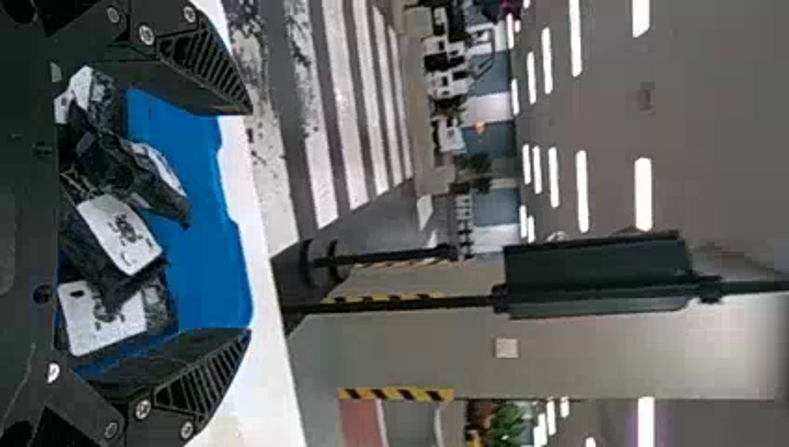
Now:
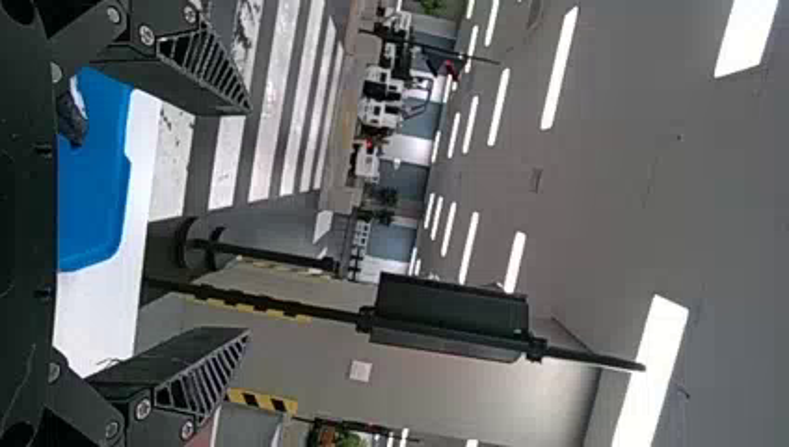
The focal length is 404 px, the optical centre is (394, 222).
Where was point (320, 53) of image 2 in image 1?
[375, 44]
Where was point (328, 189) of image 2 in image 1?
[420, 174]
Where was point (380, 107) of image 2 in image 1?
[447, 76]
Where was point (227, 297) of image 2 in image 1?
[360, 306]
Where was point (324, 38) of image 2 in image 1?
[374, 28]
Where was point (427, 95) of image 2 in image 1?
[491, 47]
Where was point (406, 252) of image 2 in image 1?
[514, 213]
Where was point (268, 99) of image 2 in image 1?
[341, 107]
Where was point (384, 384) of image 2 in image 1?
[535, 357]
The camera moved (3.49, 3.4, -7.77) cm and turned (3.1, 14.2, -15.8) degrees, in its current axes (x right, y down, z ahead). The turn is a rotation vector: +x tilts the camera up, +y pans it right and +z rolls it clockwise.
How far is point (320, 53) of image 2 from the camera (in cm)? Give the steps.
Same point in image 1: (375, 44)
Lens distortion: small
Without the rotation = (375, 44) rotated by (-3.1, -14.2, 15.8) degrees = (322, 53)
Parallax in x = 322 - 320 = 2 px, too small to triangulate
Depth by eye ≈ 484.0 cm
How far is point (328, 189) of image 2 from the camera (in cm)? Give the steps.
Same point in image 1: (420, 174)
Lens distortion: small
Without the rotation = (420, 174) rotated by (-3.1, -14.2, 15.8) degrees = (330, 191)
Parallax in x = 330 - 328 = 2 px, too small to triangulate
Depth by eye ≈ 734.5 cm
